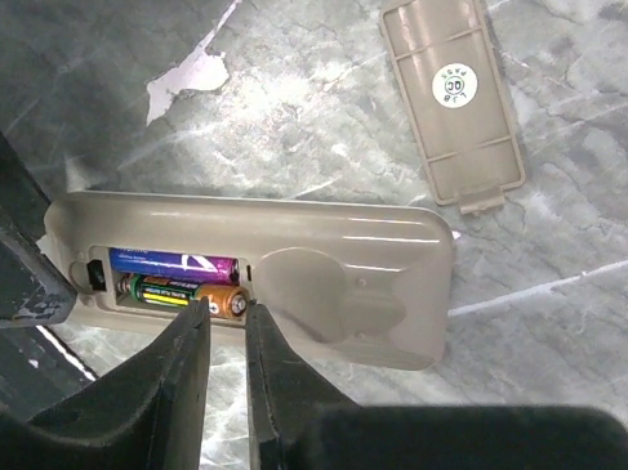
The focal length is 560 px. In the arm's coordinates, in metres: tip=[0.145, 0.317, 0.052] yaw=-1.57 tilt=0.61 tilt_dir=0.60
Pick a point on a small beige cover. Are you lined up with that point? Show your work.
Small beige cover: at (432, 25)
Going straight down, the gripper lands at: (254, 280)
Gap right in the image ≈ 0.042 m
Gap up in the image ≈ 0.072 m
Image right, in the arm's axes = (cos(yaw), sin(yaw)) = (cos(-1.57), sin(-1.57)) = (0.001, -1.000)
Image up, in the arm's axes = (-sin(yaw), cos(yaw)) = (1.000, 0.001)
Move = gap right × image right + gap up × image up = 0.042 × (0.001, -1.000) + 0.072 × (1.000, 0.001) = (0.072, -0.042) m
New position = tip + move = (0.145, 0.317) + (0.072, -0.042) = (0.217, 0.275) m
Distance to move = √(0.072² + (-0.042)²) = 0.083 m
Lined up (within 0.02 m)? 0.083 ≥ 0.02, so no
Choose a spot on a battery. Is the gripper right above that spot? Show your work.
Battery: at (204, 269)
Going straight down, the gripper lands at: (254, 280)
Gap right in the image ≈ -0.016 m
Gap up in the image ≈ 0.002 m
Image right, in the arm's axes = (cos(yaw), sin(yaw)) = (cos(-1.57), sin(-1.57)) = (0.001, -1.000)
Image up, in the arm's axes = (-sin(yaw), cos(yaw)) = (1.000, 0.001)
Move = gap right × image right + gap up × image up = -0.016 × (0.001, -1.000) + 0.002 × (1.000, 0.001) = (0.002, 0.016) m
New position = tip + move = (0.145, 0.317) + (0.002, 0.016) = (0.147, 0.333) m
Distance to move = √(0.002² + 0.016²) = 0.016 m
Lined up (within 0.02 m)? 0.016 < 0.02, so yes
